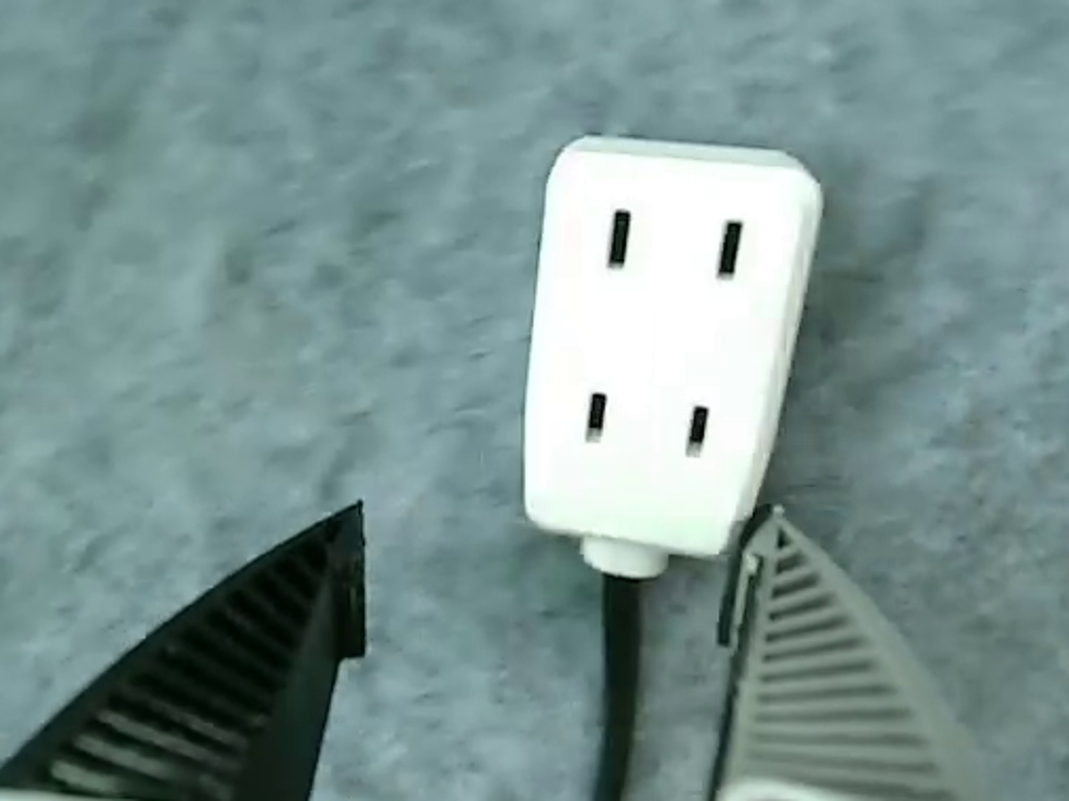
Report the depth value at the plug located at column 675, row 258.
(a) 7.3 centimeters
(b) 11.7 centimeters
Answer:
b
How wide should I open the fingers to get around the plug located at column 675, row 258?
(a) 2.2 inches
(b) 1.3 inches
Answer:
b
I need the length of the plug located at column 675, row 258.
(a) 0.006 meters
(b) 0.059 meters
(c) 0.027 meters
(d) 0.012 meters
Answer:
b
